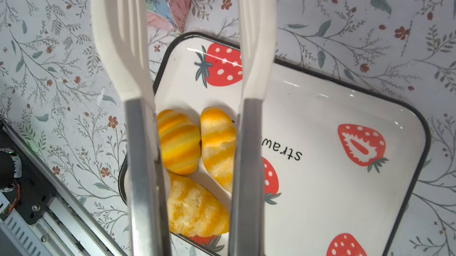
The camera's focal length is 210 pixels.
To line the gripper up with the strawberry-printed tray at (342,196), it needs to move 186 millimeters to the right.
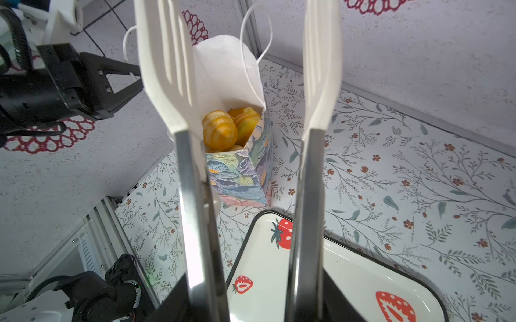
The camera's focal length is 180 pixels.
To line the gripper up with the cream strawberry tray at (348,267), it needs to move 183 millimeters to the right.
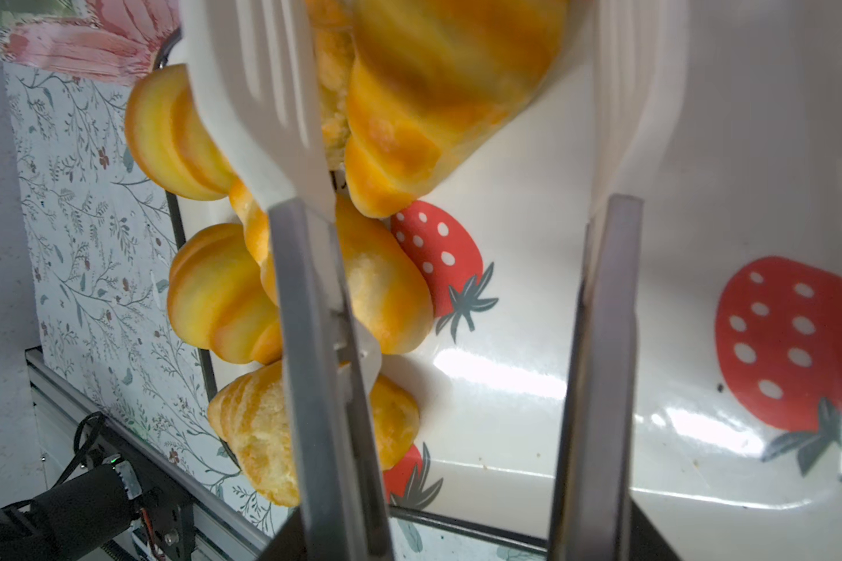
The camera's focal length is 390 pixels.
To line the gripper up with the striped croissant at (445,37), it needs to move 5 millimeters to the left.
